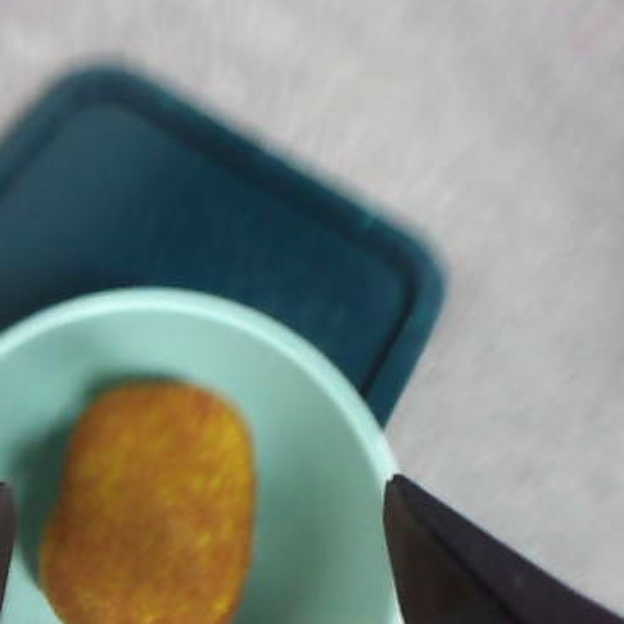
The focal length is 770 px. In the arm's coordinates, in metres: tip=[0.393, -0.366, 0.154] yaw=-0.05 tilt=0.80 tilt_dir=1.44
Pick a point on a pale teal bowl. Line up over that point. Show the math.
Pale teal bowl: pixel (326, 468)
Spot straight below the gripper: (183, 561)
Offset right in the picture ≈ 0.039 m
Offset up in the picture ≈ 0.026 m
Picture right, in the arm's axes = (cos(yaw), sin(yaw)) = (cos(-0.05), sin(-0.05)) = (0.999, -0.050)
Picture up, in the arm's axes = (-sin(yaw), cos(yaw)) = (0.050, 0.999)
Move = offset right · picture right + offset up · picture up = 0.039 · (0.999, -0.050) + 0.026 · (0.050, 0.999) = (0.040, 0.024) m
Target = tip + move = (0.393, -0.366) + (0.040, 0.024) = (0.433, -0.342) m
Distance to move = √(0.040² + 0.024²) = 0.047 m
Lined up before moving (within 0.02 m)? 0.047 ≥ 0.02, so no
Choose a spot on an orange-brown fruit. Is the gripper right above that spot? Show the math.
Orange-brown fruit: pixel (151, 518)
Spot straight below the gripper: (183, 561)
Offset right in the picture ≈ -0.008 m
Offset up in the picture ≈ 0.010 m
Picture right, in the arm's axes = (cos(yaw), sin(yaw)) = (cos(-0.05), sin(-0.05)) = (0.999, -0.050)
Picture up, in the arm's axes = (-sin(yaw), cos(yaw)) = (0.050, 0.999)
Move = offset right · picture right + offset up · picture up = -0.008 · (0.999, -0.050) + 0.010 · (0.050, 0.999) = (-0.007, 0.010) m
Target = tip + move = (0.393, -0.366) + (-0.007, 0.010) = (0.386, -0.356) m
Distance to move = √((-0.007)² + 0.010²) = 0.012 m
Lined up (within 0.02 m)? 0.012 < 0.02, so yes
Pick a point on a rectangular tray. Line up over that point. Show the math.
Rectangular tray: pixel (122, 195)
Spot straight below the gripper: (183, 561)
Offset right in the picture ≈ -0.021 m
Offset up in the picture ≈ 0.132 m
Picture right, in the arm's axes = (cos(yaw), sin(yaw)) = (cos(-0.05), sin(-0.05)) = (0.999, -0.050)
Picture up, in the arm's axes = (-sin(yaw), cos(yaw)) = (0.050, 0.999)
Move = offset right · picture right + offset up · picture up = -0.021 · (0.999, -0.050) + 0.132 · (0.050, 0.999) = (-0.014, 0.133) m
Target = tip + move = (0.393, -0.366) + (-0.014, 0.133) = (0.379, -0.233) m
Distance to move = √((-0.014)² + 0.133²) = 0.134 m
Lined up before moving (within 0.02 m)? 0.134 ≥ 0.02, so no
